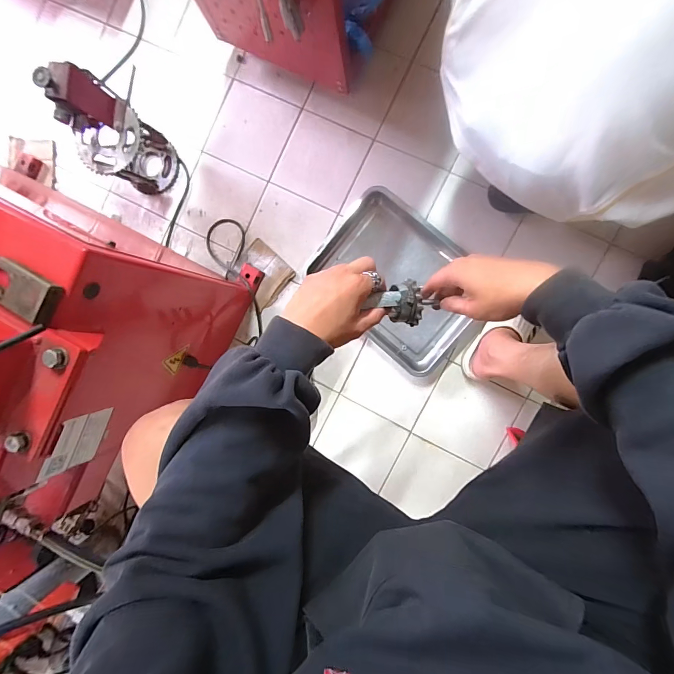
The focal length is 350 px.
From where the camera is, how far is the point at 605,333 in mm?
272

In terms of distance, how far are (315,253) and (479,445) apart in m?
0.614

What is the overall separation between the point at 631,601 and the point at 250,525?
359mm

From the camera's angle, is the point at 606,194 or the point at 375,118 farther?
the point at 375,118

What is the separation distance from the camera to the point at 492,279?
348mm

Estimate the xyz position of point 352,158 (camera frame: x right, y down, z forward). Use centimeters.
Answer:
(4.0, -46.2, 91.9)

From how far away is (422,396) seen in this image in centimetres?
88.8

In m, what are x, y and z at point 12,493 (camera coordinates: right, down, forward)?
(-0.457, 0.221, 0.500)

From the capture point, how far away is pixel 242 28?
31.83 inches

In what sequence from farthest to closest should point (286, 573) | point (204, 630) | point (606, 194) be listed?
1. point (606, 194)
2. point (286, 573)
3. point (204, 630)

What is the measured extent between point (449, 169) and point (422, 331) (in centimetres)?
40.6

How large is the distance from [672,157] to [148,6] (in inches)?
53.65

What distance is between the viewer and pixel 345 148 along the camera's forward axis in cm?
92.5

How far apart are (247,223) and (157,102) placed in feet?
1.321

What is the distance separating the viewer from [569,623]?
0.298 metres

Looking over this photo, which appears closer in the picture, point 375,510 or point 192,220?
point 375,510

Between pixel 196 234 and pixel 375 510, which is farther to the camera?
pixel 196 234

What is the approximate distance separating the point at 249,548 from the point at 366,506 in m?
0.170

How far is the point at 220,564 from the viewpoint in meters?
0.304

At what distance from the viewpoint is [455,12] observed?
0.470m

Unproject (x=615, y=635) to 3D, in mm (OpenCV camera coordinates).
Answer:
(258, 277, 328)

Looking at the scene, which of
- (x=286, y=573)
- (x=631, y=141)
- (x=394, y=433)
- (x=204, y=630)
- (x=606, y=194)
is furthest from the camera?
(x=394, y=433)

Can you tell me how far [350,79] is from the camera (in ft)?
2.664
